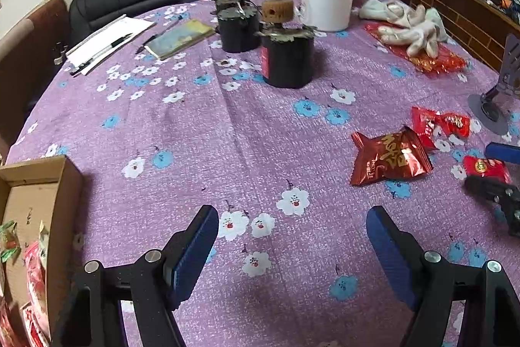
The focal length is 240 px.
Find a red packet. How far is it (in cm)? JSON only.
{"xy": [396, 155], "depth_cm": 17.7}
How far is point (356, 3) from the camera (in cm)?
41.3
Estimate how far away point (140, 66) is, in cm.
29.2
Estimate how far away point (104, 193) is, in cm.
16.5
